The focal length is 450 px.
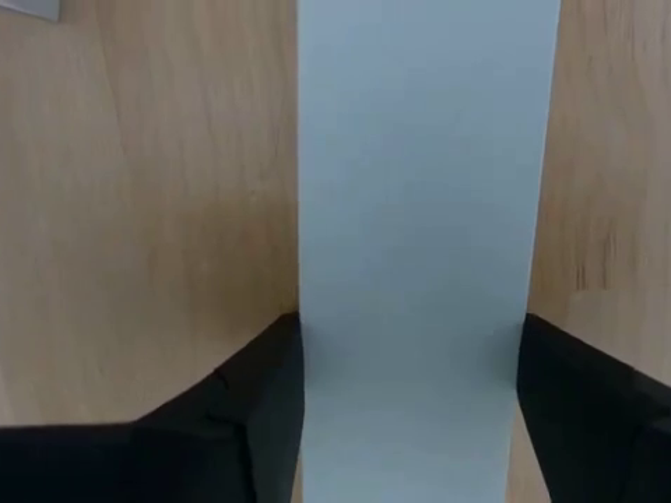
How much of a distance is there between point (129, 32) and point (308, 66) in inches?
1.31

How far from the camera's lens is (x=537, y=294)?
0.09 metres

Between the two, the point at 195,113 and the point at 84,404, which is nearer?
the point at 195,113

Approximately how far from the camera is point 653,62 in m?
0.07

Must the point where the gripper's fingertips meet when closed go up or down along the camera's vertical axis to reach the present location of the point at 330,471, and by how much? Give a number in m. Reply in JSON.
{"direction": "down", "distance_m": 0.029}

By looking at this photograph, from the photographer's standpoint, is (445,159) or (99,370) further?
(99,370)

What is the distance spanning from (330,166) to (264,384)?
0.125 ft

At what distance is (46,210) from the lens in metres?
0.09

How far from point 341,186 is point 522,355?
0.164 ft

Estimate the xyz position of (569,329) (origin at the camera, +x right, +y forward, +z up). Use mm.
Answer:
(48, 90, -16)

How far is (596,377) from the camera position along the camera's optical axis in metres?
0.07

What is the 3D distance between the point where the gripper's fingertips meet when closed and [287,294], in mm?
32

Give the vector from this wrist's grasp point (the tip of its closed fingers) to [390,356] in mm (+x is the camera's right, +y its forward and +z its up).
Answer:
(-6, -19, -2)

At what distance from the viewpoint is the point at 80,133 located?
88 mm

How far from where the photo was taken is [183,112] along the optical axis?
0.278 ft

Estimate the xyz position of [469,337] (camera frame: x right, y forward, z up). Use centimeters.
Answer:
(2.6, 8.7, -1.7)

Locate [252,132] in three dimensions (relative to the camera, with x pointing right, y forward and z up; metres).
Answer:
(-0.015, 0.084, 0.022)

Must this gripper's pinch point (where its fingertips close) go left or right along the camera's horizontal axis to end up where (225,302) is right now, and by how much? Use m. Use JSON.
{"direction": "left", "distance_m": 0.039}

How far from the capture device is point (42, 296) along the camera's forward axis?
9.9 cm

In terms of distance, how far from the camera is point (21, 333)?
0.10 metres

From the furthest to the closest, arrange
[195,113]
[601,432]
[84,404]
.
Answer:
[84,404] > [195,113] > [601,432]

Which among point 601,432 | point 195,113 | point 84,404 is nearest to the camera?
point 601,432

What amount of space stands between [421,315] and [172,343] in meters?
0.05

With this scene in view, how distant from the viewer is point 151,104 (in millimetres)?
85

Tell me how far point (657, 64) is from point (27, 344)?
136mm
